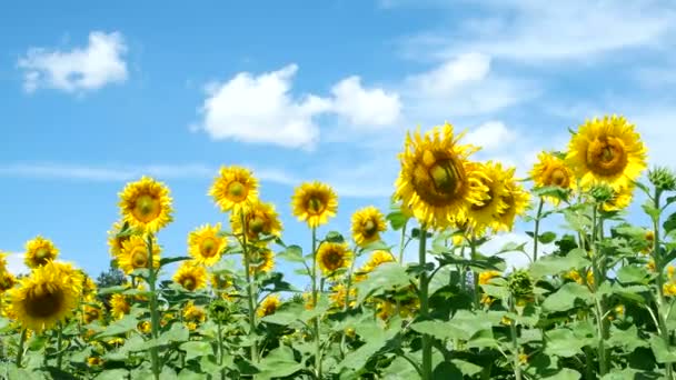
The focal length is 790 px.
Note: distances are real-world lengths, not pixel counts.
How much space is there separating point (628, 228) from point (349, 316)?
182cm

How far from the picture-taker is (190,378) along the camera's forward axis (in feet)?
18.4

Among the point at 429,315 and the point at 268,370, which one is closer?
the point at 429,315

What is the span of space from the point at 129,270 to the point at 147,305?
99 cm

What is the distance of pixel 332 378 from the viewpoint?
518 cm

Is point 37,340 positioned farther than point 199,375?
Yes

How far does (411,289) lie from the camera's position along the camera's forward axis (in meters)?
5.12

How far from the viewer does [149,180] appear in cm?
728

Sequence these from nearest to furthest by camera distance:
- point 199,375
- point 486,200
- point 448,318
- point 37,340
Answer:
1. point 448,318
2. point 486,200
3. point 199,375
4. point 37,340

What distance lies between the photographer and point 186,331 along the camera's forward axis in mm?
6051

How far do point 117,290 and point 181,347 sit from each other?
0.84 m

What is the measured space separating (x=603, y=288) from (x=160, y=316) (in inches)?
152

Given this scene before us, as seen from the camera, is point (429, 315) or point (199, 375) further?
point (199, 375)

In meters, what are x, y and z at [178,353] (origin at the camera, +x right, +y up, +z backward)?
(-1.58, -1.62, -7.81)

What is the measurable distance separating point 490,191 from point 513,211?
0.99 meters

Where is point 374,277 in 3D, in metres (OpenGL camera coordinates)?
(0.17, -0.42, -3.76)

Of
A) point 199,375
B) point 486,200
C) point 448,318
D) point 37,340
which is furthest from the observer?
point 37,340

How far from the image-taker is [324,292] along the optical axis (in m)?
7.18

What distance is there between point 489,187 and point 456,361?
1073mm

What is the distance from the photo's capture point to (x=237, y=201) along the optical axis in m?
7.57

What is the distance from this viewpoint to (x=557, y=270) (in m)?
4.62

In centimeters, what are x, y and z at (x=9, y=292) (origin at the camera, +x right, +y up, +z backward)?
(-286, -90, -688)

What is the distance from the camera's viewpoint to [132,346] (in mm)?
6023
